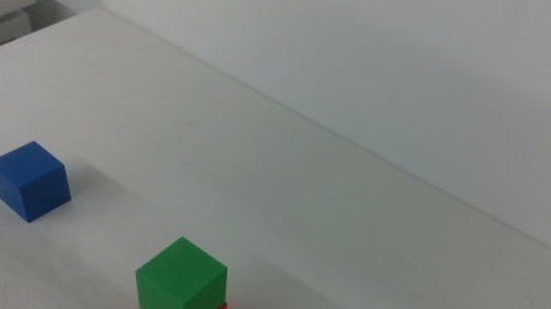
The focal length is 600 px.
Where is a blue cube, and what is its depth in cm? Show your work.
Pixel: (31, 181)
Edges: (16, 149), (47, 212)
Size in the image = √((47 - 16)² + (212 - 149)²) = 70 px
Physical size ≈ 6.8 cm
Distance from the camera = focal length · physical size / size in the image = 600 · 6.8 / 70 = 58.3 cm
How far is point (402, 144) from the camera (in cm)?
74.5
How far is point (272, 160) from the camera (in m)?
0.735
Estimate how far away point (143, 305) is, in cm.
49.1
